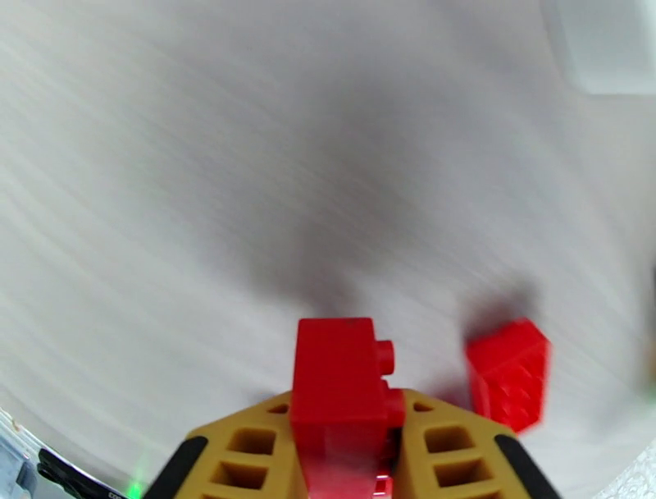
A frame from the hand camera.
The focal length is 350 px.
the camera and the spot at (60, 331) less than 3 inches apart? Format: JSON
Answer:
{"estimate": false}
At what distance from the camera does the red brick at (337, 368) appear, in inches? Format: JSON
Answer:
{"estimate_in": 2.8}
How far back from the lens is the spot at (443, 429), in inches? Format: JSON
Answer:
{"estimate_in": 2.7}
So is the spot at (535, 72) further from the camera than 2 inches, would you say? Format: JSON
Answer:
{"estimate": true}
If I'm looking through this camera, how far away is the spot at (193, 140), in inches? Format: JSON
Answer:
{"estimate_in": 3.6}
